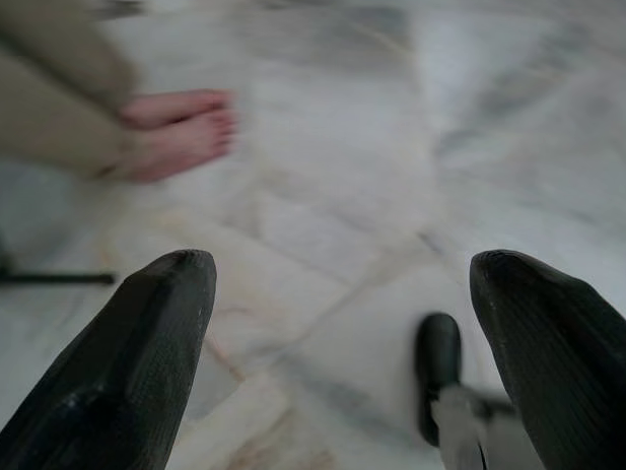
Let me know the depth of the surface at 481,70. 82.5 centimeters.
Determine whether the surface at 407,262 is positioned farther from the camera than the surface at 274,114. No.
How far does the surface at 164,185 lie from the point of view of this shot? 83.8 centimeters.
